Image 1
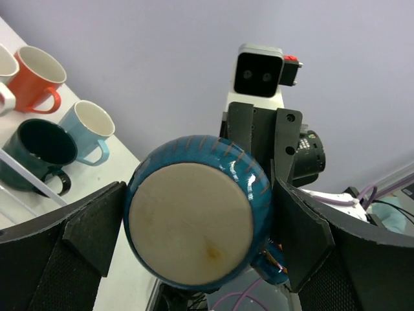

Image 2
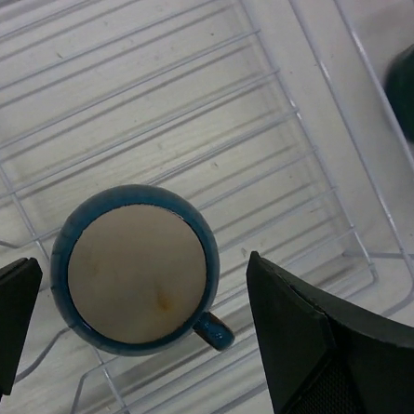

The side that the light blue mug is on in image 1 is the left.
